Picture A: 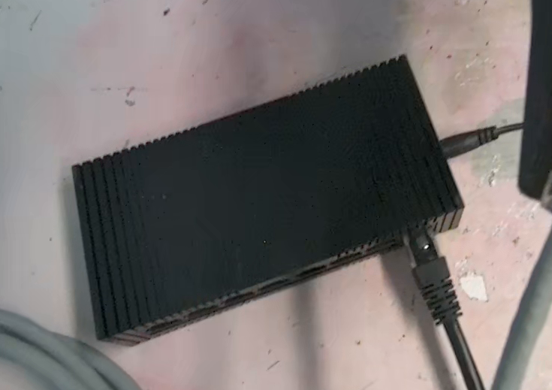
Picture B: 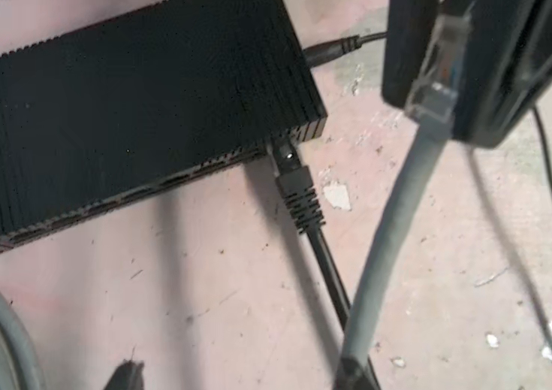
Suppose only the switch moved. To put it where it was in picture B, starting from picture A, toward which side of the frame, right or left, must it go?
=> left
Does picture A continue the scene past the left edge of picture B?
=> yes
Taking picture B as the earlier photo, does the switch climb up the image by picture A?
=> no
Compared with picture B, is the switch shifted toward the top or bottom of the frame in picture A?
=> bottom
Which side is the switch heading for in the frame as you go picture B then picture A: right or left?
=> right
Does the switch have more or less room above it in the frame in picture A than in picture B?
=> more
